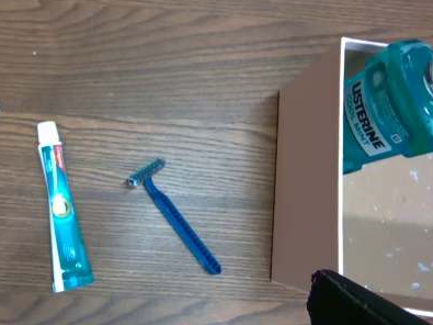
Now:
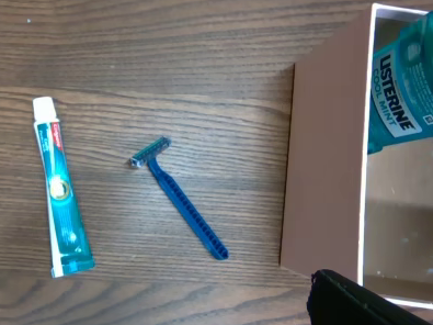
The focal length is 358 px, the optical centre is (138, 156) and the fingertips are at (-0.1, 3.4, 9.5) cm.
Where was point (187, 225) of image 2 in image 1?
[182, 242]
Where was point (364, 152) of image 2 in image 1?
[340, 169]
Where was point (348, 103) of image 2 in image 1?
[325, 126]
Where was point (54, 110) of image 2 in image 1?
[57, 134]
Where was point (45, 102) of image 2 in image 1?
[49, 127]
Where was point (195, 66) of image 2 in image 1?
[187, 93]
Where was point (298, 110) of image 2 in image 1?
[283, 133]
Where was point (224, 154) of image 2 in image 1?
[215, 174]
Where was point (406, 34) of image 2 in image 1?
[371, 64]
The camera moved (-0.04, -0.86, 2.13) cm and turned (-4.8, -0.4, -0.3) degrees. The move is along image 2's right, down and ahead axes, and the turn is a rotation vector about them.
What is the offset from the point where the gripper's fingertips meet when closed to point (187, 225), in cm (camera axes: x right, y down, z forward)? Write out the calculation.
In image 1: (182, 242)
Lens distortion: small
Corrected for the turn = (182, 242) rotated by (4.8, 0.4, 0.3) degrees = (183, 211)
Disparity in y = 211 − 225 = -14 px
Pixels from centre = 211 − 156 = 55 px
Depth = (focal length × move down − pixels from centre × move ahead) ÷ disparity = (358 × (-0.86) − 55 × 2.13) ÷ (-14) = (-307.88 − 117.15) ÷ (-14) = -425.03 ÷ (-14) = 30.4 cm
Right of the camera = (x − centre x) × depth ÷ focal length = (187 − 138) × 30.4 ÷ 358 = 4.2 cm
Down from the camera = (y − centre y) × depth ÷ focal length = (225 − 156) × 30.4 ÷ 358 = 5.9 cm
From the fingertips = (right, down, depth) − fingertips = (4.2, 5.9, 30.4) − (-0.1, 3.4, 9.5) = (4.3, 2.5, 20.9) cm
Is that point where the fingertips would close? no
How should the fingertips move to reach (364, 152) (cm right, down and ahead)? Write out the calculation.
In image 1: (340, 169)
Lens distortion: small
Corrected for the turn = (340, 169) rotated by (4.8, 0.4, 0.3) degrees = (343, 140)
Disparity in x = 343 − 364 = -21 px
Pixels from centre = 343 − 138 = 205 px
Depth = (focal length × move right − pixels from centre × move ahead) ÷ disparity = (358 × (-0.04) − 205 × 2.13) ÷ (-21) = (-14.32 − 436.65) ÷ (-21) = -450.97 ÷ (-21) = 21.5 cm
Right of the camera = (x − centre x) × depth ÷ focal length = (364 − 138) × 21.5 ÷ 358 = 13.6 cm
Down from the camera = (y − centre y) × depth ÷ focal length = (152 − 156) × 21.5 ÷ 358 = -0.2 cm
From the fingertips = (right, down, depth) − fingertips = (13.6, -0.2, 21.5) − (-0.1, 3.4, 9.5) = (13.7, -3.6, 12.0) cm
Is that point where the fingertips would close? no
